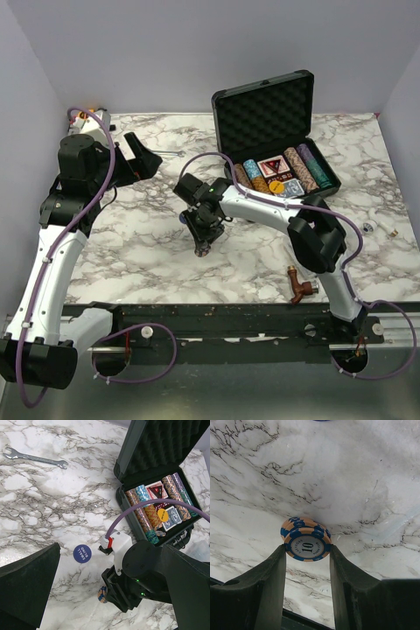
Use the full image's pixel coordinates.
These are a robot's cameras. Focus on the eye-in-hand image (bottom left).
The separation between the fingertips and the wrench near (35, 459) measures 40.3cm.
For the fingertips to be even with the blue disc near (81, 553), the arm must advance 14.8cm.
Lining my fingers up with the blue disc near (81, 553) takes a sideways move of 8.4cm left.
